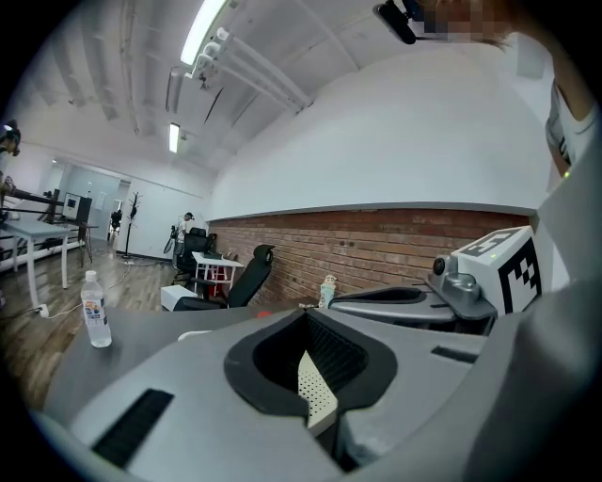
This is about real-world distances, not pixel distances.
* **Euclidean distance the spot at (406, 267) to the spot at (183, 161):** 5.55 m.
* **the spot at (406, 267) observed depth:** 0.68 m.
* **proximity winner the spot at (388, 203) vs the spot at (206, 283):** The spot at (388, 203).
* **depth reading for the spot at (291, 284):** 1.22 m.
